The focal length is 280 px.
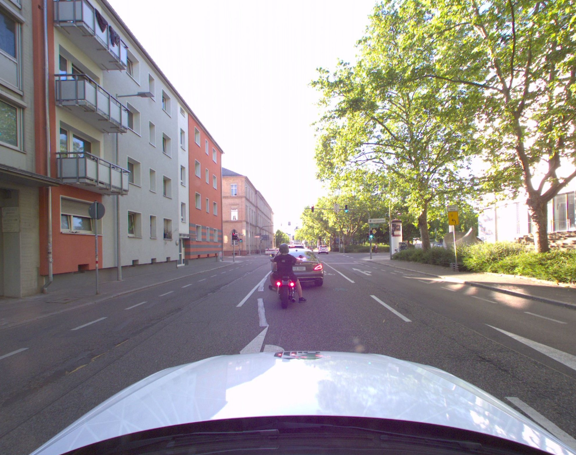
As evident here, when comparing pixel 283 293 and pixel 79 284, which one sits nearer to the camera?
pixel 283 293

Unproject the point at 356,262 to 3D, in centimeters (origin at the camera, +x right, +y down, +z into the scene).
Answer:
(647, 322, 2610)

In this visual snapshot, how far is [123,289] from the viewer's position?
1073cm

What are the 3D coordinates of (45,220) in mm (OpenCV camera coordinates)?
(-8219, -204, 9774)

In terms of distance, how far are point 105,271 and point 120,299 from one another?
4663mm

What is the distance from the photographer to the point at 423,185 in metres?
17.6

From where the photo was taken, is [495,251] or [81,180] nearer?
[81,180]

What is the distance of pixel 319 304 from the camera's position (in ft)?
23.7

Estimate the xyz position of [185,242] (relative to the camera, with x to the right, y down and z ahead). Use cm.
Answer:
(-811, 119, 2249)

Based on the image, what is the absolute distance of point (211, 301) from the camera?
8093 mm

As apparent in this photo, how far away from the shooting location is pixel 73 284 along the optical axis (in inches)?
431

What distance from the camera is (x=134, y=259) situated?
14.8m

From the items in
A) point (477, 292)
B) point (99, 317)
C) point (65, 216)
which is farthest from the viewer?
point (65, 216)

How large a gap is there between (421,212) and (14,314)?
2191cm

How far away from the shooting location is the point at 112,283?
1239 cm

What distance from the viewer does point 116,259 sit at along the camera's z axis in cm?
1329

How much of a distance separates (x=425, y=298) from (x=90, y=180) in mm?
12025

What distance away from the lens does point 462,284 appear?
1080 cm

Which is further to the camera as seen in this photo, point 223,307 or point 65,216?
point 65,216

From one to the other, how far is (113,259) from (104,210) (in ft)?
13.8

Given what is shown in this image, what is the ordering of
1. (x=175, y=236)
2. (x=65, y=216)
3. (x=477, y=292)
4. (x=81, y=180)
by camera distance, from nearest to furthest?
(x=477, y=292) → (x=81, y=180) → (x=65, y=216) → (x=175, y=236)

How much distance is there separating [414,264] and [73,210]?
782 inches

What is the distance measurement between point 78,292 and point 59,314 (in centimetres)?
304
